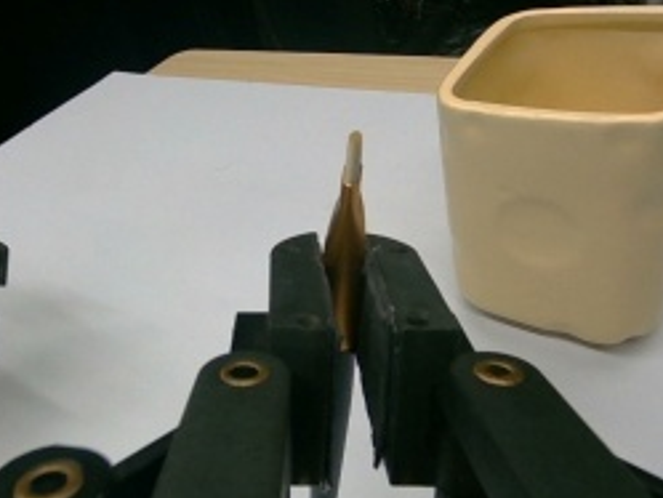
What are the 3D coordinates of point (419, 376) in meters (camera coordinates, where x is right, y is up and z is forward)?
(0.012, -0.017, 0.078)

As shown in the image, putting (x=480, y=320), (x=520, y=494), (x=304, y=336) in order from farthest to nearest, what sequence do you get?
(x=480, y=320) → (x=304, y=336) → (x=520, y=494)

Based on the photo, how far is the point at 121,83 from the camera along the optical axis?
0.602m

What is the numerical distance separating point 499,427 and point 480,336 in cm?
20.8

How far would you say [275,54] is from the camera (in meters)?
0.621

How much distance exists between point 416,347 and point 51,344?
297 millimetres

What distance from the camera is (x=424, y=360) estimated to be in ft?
0.254

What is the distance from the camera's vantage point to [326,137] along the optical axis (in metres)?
0.425

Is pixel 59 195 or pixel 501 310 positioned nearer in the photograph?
pixel 501 310

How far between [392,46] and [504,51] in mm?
1617

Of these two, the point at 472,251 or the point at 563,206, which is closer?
the point at 563,206

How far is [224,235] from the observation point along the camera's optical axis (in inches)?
14.21

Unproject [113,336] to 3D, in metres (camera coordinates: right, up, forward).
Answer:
(-0.121, -0.048, 0.312)

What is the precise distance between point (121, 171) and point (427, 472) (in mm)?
424

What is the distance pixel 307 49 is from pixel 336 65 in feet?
3.927

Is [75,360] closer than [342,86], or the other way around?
[75,360]

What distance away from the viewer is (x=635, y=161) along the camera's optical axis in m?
0.181

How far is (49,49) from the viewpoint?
1.184 m

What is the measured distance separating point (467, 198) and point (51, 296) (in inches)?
10.40

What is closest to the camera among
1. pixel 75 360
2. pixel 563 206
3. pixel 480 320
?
pixel 563 206

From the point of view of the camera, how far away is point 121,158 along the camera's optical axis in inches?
18.58

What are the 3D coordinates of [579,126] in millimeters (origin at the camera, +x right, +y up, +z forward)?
(75, 37, 182)

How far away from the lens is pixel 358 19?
5.325 ft
